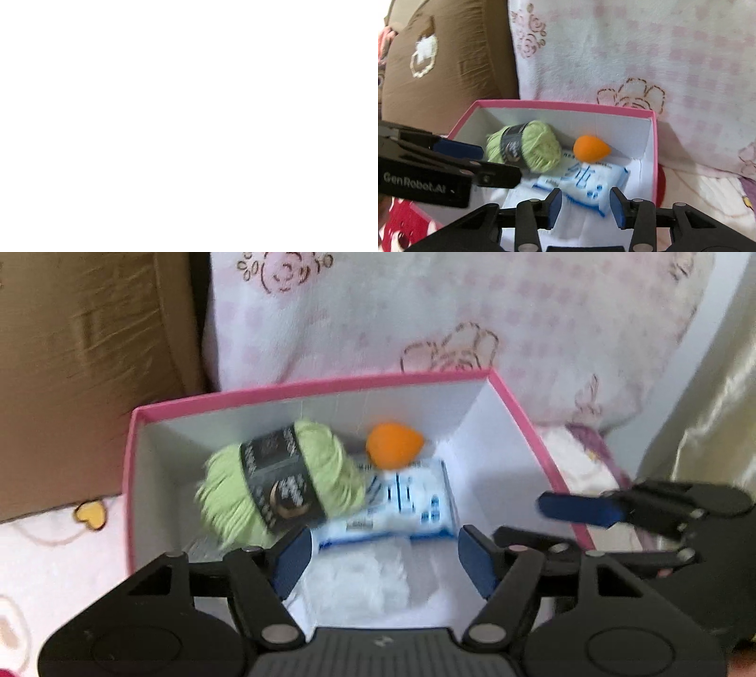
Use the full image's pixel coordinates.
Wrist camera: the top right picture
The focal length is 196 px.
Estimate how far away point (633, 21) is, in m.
0.175
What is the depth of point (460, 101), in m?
0.295
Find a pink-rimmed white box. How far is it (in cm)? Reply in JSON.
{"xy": [566, 105], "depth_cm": 25.2}
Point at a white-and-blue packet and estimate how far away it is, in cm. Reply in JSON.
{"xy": [586, 179], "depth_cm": 27.4}
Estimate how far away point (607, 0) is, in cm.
16.6
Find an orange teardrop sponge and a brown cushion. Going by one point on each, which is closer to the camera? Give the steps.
Orange teardrop sponge: at (591, 148), depth ≈ 28.2 cm
Brown cushion: at (443, 54), depth ≈ 24.1 cm
Compare the depths: 24.1 < 28.2
Answer: brown cushion
